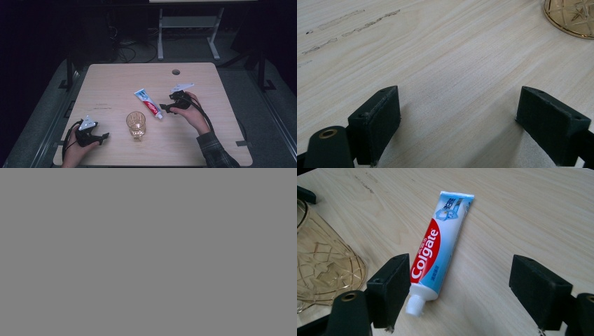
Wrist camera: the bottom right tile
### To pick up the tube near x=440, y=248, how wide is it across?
About 1.5 in

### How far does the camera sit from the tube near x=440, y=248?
About 7.0 in

